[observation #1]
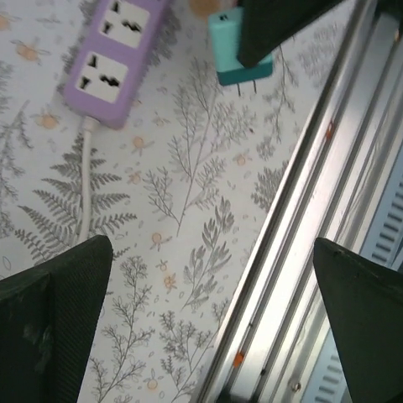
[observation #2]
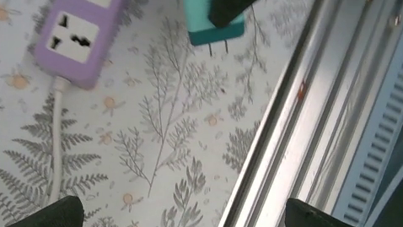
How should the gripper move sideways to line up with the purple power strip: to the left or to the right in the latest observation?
left
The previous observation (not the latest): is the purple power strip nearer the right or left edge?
left
